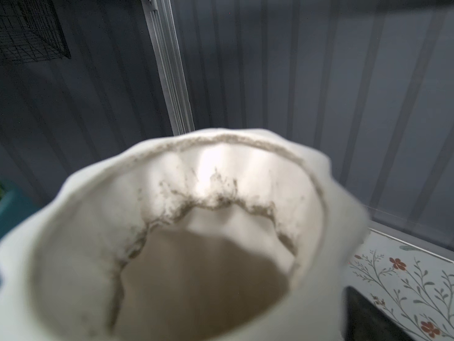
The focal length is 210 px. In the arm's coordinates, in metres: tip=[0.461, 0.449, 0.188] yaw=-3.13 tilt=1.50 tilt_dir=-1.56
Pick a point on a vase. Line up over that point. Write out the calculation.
Vase: pixel (133, 304)
Going straight down, the gripper lands: below the picture
Offset right in the picture ~ -0.033 m
Offset up in the picture ~ -0.015 m, ignoring height (the point only appears above the landing spot because of the viewpoint)
Picture right, in the arm's axes = (cos(yaw), sin(yaw)) = (cos(-3.13), sin(-3.13)) = (-1.000, -0.012)
Picture up, in the arm's axes = (-sin(yaw), cos(yaw)) = (0.012, -1.000)
Move = offset right * picture right + offset up * picture up = -0.033 * (-1.000, -0.012) + (-0.015) * (0.012, -1.000) = (0.033, 0.015) m
Goal = tip + move = (0.461, 0.449) + (0.033, 0.015) = (0.494, 0.464) m
Length of the move = sqrt(0.033**2 + 0.015**2) = 0.036 m
Lined up before the move (within 0.02 m)? 0.036 >= 0.02, so no
